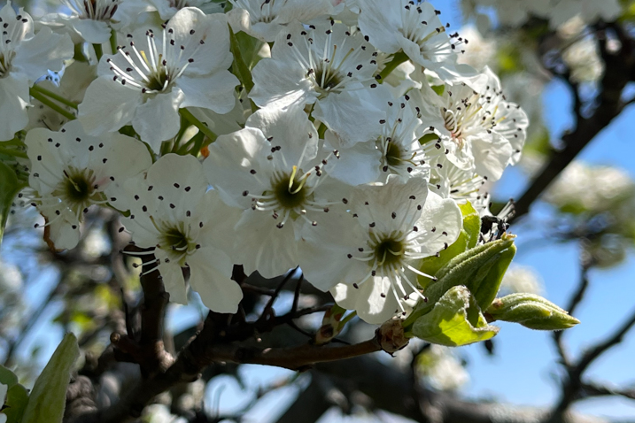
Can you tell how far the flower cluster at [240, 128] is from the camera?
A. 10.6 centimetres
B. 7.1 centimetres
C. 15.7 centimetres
C
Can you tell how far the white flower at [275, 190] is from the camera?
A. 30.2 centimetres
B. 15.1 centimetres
B
